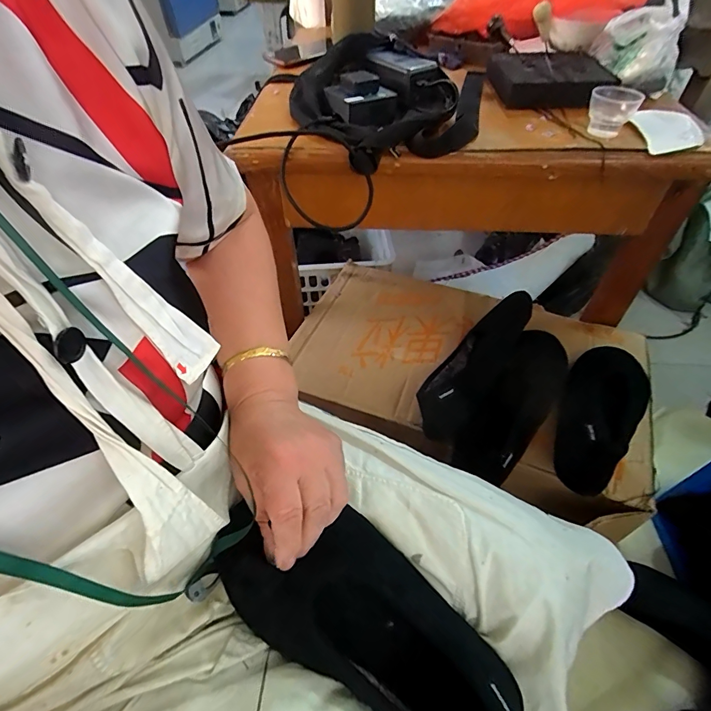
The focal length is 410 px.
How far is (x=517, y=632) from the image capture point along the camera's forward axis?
31.2 centimetres

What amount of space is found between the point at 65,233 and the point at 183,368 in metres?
0.086

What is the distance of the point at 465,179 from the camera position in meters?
0.503

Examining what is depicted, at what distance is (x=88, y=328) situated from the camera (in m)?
0.179

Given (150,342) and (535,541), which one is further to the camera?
(535,541)

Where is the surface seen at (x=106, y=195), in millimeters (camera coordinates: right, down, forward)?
(-116, -75, 190)

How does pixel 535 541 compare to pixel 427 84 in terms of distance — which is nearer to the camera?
pixel 535 541

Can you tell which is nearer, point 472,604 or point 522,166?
point 472,604

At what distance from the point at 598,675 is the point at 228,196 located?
833mm

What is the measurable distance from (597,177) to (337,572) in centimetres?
52.2

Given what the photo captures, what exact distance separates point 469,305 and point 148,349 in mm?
591

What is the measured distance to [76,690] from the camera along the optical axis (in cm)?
25.5

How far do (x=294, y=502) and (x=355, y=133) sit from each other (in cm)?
42.0

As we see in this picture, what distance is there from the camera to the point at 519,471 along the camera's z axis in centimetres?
56.4

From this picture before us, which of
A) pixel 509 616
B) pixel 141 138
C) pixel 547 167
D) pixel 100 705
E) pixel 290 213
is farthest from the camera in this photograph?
pixel 290 213

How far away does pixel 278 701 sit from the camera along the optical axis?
0.894ft

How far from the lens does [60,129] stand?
16.9 centimetres

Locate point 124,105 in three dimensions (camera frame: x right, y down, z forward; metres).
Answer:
(-0.109, -0.118, 0.192)

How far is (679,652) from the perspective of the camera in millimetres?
607

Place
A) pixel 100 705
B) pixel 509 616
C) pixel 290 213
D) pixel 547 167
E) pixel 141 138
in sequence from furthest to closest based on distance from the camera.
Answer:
pixel 290 213, pixel 547 167, pixel 509 616, pixel 100 705, pixel 141 138

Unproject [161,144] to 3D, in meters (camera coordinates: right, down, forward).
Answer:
(-0.100, -0.109, 0.211)

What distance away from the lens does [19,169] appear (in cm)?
15.1

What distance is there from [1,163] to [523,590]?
39.2cm
